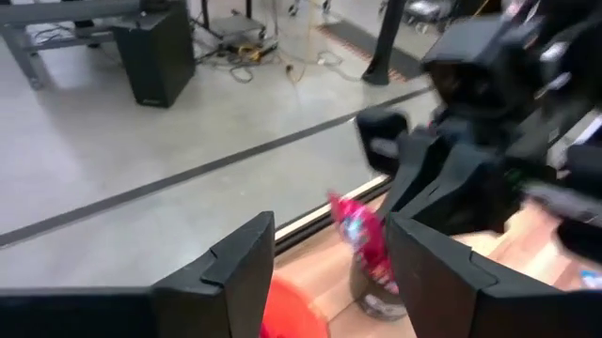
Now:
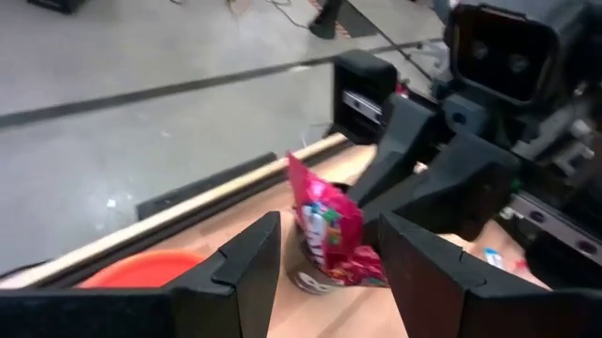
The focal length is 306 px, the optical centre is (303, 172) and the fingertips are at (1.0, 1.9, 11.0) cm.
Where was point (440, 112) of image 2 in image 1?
[440, 136]
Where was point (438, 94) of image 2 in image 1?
[437, 123]
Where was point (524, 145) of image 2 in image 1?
[513, 144]
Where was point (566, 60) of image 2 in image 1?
[512, 78]
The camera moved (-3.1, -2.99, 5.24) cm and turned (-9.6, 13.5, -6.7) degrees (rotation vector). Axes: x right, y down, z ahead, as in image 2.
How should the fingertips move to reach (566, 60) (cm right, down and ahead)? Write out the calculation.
Match in image 1: (512, 78)
Lens distortion: small
Corrected for the turn = (512, 78) rotated by (9.6, -13.5, 6.7) degrees = (439, 54)
Disparity in x = 439 − 566 = -127 px
Pixels from centre = 439 − 303 = 136 px
Depth = (focal length × move right − pixels from centre × move ahead) / disparity = (306 × (-3.1) − 136 × 5.24) / (-127) = (-948.6 − 712.64) / (-127) = -1661.24 / (-127) = 13.1 cm
Right of the camera ≈ 11.4 cm
Down from the camera ≈ -4.9 cm
From the fingertips = (right, down, depth) − fingertips = (11.4, -4.9, 13.1) − (1.0, 1.9, 11.0) = (10.4, -6.8, 2.1) cm
Between the fingers? no
